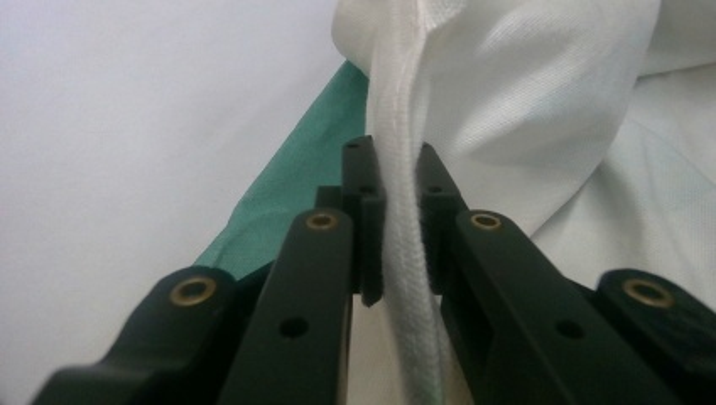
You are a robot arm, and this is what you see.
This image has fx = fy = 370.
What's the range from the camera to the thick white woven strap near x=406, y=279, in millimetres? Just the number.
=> 81
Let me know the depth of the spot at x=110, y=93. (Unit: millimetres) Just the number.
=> 194
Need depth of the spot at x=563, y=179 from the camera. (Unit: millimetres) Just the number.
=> 161
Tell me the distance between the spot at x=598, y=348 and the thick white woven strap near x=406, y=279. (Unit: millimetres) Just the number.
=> 39
